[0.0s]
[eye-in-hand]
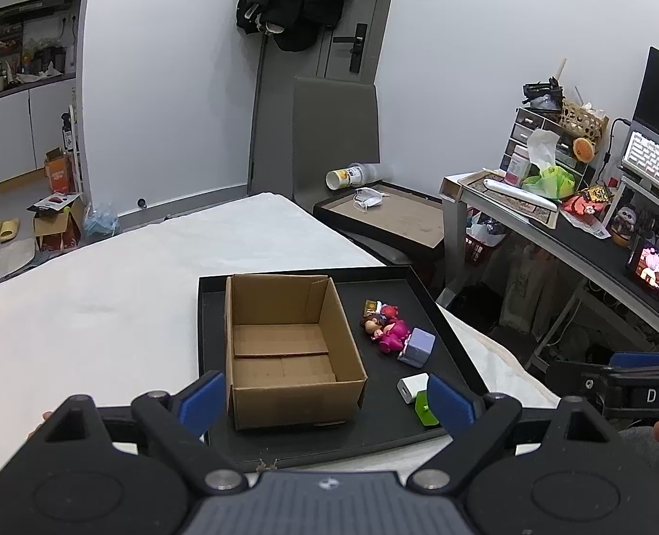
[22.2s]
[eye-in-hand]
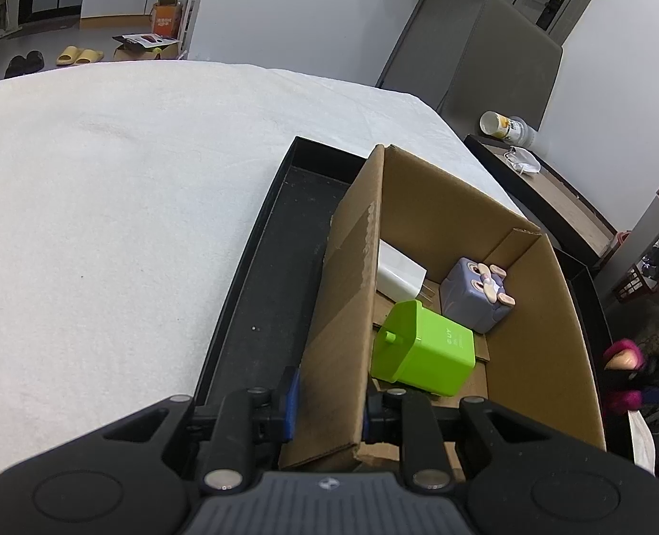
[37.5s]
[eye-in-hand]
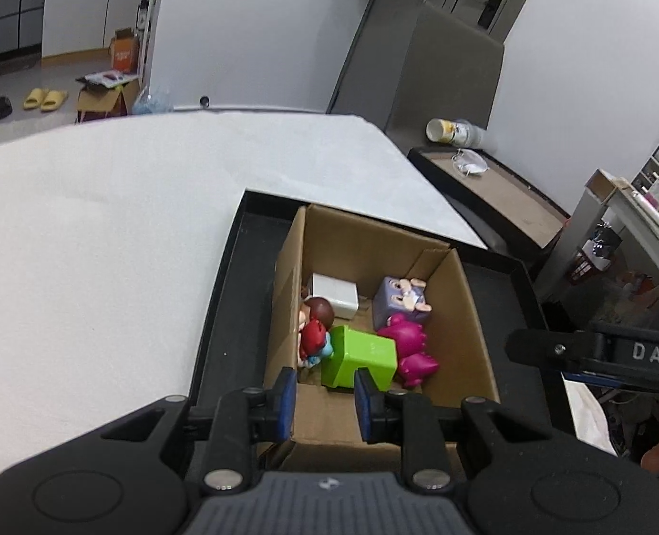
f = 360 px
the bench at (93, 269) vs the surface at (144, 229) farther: The surface at (144, 229).
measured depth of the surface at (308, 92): 161.6 centimeters.
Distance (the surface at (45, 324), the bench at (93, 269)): 8.0 centimeters.
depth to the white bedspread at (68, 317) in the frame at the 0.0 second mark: 49.8 centimeters.
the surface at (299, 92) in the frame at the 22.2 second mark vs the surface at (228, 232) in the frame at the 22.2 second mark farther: The surface at (299, 92) in the frame at the 22.2 second mark.
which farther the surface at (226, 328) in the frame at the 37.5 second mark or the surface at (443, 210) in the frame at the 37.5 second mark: The surface at (443, 210) in the frame at the 37.5 second mark.
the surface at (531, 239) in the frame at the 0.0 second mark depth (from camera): 55.4 centimeters.
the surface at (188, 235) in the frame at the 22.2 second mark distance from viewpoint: 25.2 centimeters.
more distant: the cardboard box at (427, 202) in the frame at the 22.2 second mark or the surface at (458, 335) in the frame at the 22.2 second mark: The cardboard box at (427, 202) in the frame at the 22.2 second mark.
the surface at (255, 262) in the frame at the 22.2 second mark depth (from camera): 25.2 centimeters.
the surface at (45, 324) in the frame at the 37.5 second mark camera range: 24.6 centimeters.
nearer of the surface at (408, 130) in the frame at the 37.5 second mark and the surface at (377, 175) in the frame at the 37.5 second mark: The surface at (377, 175) in the frame at the 37.5 second mark.
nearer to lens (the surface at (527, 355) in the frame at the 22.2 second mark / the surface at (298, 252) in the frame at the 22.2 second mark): The surface at (527, 355) in the frame at the 22.2 second mark.
